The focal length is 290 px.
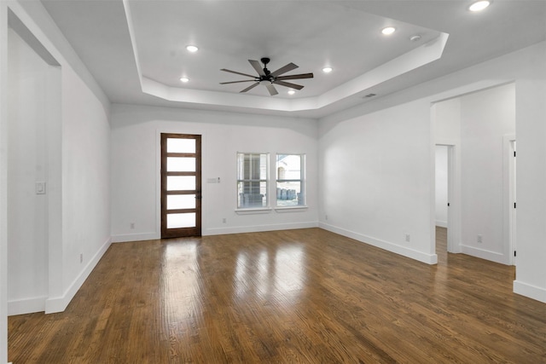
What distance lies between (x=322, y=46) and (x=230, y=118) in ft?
11.0

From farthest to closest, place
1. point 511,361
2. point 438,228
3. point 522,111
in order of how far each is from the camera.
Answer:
1. point 438,228
2. point 522,111
3. point 511,361

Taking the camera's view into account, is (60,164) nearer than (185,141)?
Yes

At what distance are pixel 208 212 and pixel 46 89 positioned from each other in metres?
4.17

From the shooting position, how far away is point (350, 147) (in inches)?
252

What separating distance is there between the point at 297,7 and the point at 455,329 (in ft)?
11.3

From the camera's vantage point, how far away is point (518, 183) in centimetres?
339

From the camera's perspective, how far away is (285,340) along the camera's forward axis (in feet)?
7.79

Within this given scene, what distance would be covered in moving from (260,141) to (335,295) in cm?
458

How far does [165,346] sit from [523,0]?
416cm

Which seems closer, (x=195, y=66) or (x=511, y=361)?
(x=511, y=361)

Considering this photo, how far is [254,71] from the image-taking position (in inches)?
192

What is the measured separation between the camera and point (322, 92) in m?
6.18

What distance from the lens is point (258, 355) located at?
2.19 meters

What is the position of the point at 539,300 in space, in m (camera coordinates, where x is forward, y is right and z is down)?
(3.12, 2.91, 1.29)

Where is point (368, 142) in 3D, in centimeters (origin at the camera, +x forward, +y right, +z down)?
(584, 196, -80)

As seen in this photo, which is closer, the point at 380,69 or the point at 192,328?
the point at 192,328

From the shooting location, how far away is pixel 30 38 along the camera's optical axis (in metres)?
2.35

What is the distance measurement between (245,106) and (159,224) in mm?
3187

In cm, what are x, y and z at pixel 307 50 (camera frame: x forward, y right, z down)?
(405, 49, -186)

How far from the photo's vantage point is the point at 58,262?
9.39ft

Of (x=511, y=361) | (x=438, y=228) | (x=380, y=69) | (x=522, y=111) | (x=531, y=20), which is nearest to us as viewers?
(x=511, y=361)

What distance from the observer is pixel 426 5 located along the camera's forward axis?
2502mm
